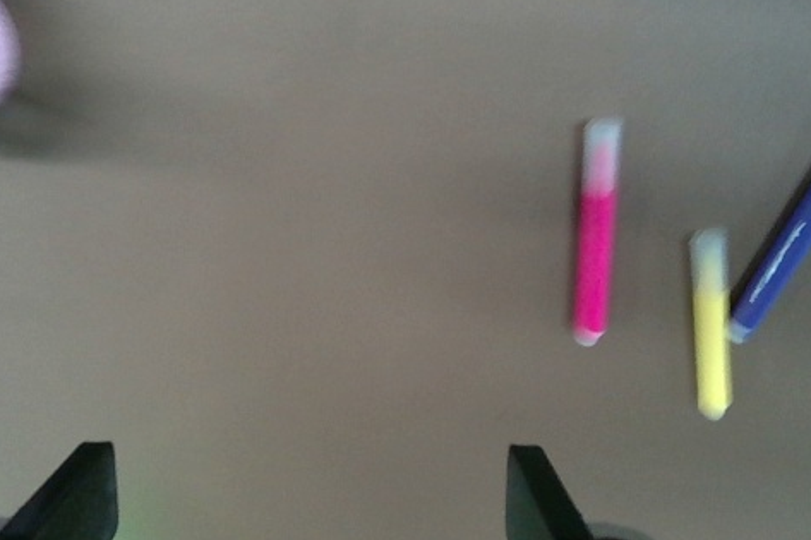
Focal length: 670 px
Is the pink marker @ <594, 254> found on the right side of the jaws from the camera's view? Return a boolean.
True
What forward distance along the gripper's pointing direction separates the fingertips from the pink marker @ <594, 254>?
0.184 m.
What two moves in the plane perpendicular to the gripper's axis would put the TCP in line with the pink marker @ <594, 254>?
Right by 0.135 m, then up by 0.036 m.
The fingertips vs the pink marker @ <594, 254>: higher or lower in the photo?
Lower.
